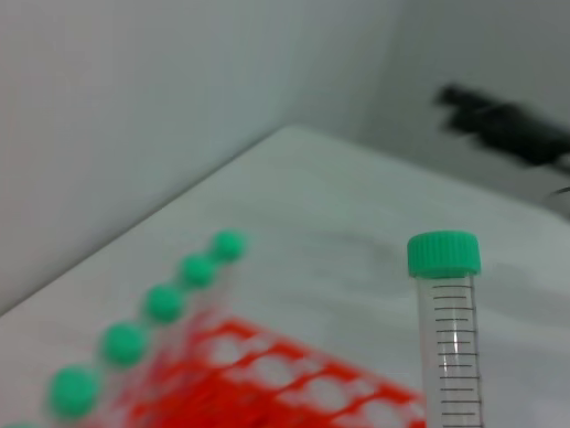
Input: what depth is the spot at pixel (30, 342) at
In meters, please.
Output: 0.511
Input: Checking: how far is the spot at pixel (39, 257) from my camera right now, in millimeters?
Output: 542
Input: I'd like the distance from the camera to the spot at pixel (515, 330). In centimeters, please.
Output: 65.8
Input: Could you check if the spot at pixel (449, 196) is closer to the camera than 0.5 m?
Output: No
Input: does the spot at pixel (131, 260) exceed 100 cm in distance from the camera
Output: No
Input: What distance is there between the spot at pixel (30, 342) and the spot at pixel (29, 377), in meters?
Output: 0.037
